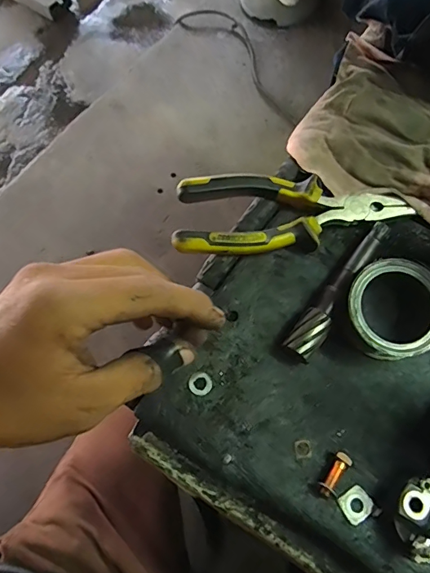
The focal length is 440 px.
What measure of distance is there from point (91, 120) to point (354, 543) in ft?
4.897

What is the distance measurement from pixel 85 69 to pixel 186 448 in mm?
2049

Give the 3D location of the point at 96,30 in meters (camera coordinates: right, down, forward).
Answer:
(-0.530, -1.169, 2.064)

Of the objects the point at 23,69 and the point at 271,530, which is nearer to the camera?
the point at 271,530

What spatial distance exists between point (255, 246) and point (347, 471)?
0.158m

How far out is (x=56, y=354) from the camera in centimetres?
21.3

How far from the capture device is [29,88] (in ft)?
6.372

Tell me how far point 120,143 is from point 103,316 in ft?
4.361

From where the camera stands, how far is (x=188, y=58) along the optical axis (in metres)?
1.592

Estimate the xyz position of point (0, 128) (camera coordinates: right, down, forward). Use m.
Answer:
(-0.838, -0.630, 1.840)

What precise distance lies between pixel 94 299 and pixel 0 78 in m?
2.117

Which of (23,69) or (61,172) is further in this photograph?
(23,69)

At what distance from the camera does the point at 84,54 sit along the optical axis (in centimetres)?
199.8

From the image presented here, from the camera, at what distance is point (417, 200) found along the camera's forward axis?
32.4cm

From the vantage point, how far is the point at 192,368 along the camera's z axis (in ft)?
0.968

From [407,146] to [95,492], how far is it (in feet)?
1.557

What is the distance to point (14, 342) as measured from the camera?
0.210 m

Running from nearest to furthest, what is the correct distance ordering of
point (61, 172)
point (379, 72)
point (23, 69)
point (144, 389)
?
point (144, 389)
point (379, 72)
point (61, 172)
point (23, 69)

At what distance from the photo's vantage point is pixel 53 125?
6.121 feet

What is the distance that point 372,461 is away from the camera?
0.280m

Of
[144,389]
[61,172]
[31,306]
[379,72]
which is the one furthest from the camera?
[61,172]

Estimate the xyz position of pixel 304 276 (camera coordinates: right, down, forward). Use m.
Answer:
(0.067, -0.007, 0.325)

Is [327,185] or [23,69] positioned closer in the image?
[327,185]
